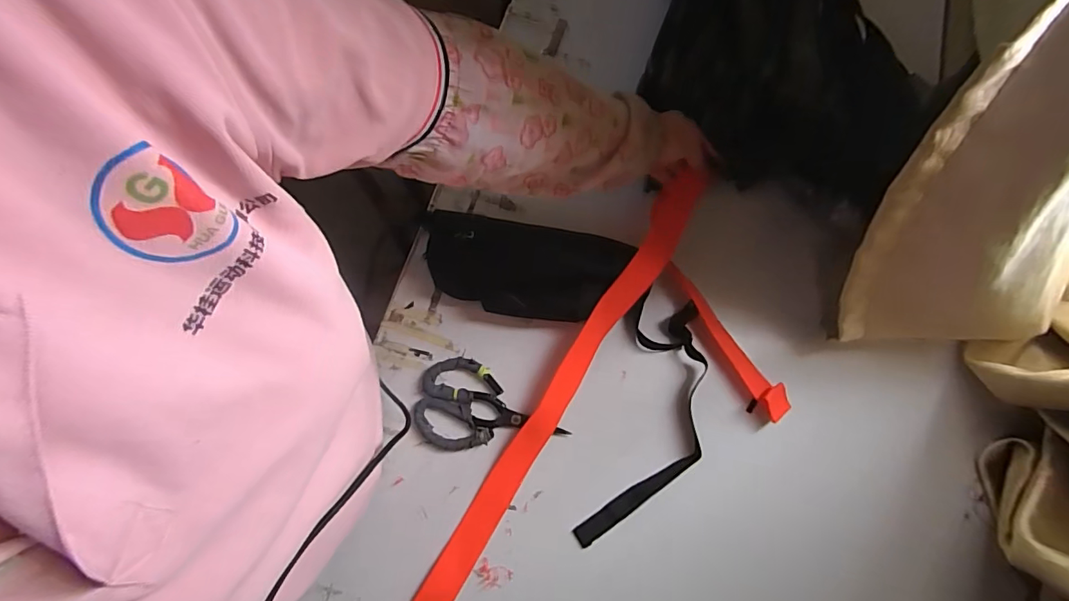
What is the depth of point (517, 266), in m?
0.56
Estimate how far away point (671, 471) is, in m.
0.58
